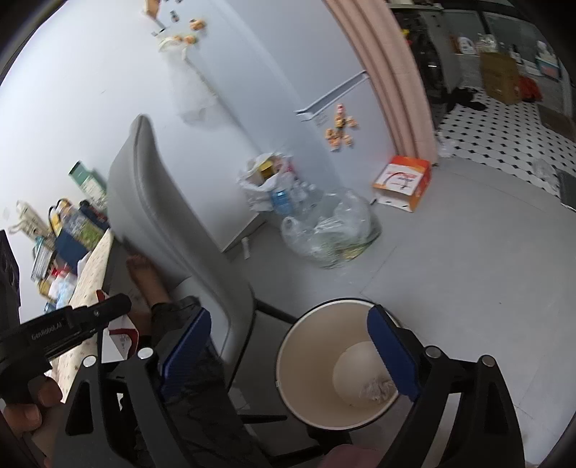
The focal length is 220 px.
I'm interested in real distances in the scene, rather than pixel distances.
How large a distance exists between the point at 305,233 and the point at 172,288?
0.53 meters

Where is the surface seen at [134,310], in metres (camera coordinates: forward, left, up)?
(0.560, 0.487, -0.203)

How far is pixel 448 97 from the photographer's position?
3.640ft

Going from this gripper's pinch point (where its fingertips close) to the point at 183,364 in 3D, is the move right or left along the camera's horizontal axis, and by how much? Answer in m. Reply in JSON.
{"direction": "left", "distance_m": 0.043}

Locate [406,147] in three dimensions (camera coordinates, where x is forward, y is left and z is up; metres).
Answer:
(0.918, -0.598, 0.500)

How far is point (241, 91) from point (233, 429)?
3.503 feet

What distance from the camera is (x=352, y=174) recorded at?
2.846 feet

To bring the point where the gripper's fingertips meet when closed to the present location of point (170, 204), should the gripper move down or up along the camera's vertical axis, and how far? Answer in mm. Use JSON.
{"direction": "up", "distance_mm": 111}

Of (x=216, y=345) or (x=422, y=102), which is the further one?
(x=422, y=102)

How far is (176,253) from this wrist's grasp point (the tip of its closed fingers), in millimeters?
300

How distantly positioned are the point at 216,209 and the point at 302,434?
1.16 meters

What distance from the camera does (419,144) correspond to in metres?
0.85

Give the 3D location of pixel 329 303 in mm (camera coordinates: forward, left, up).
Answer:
(394, -77, -104)

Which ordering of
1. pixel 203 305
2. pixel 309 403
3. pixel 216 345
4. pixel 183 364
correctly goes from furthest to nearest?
pixel 203 305, pixel 216 345, pixel 309 403, pixel 183 364

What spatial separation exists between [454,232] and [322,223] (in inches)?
21.92

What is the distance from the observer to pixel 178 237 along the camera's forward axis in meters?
0.35

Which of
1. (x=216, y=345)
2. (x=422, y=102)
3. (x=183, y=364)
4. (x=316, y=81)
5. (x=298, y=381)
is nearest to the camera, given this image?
(x=183, y=364)

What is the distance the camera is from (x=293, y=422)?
62.0 centimetres

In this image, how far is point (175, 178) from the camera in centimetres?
98.9

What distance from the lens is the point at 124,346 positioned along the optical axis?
14.2cm

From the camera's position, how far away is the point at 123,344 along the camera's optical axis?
0.466 feet

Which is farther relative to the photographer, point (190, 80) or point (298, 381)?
point (190, 80)

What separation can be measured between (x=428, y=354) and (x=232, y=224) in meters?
1.29

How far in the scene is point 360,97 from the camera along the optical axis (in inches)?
29.05

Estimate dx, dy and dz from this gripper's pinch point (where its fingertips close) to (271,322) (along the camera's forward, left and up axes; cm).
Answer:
(82.3, 7.5, -30.0)

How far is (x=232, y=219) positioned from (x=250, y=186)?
0.36 metres

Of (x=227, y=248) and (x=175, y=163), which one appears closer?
(x=175, y=163)
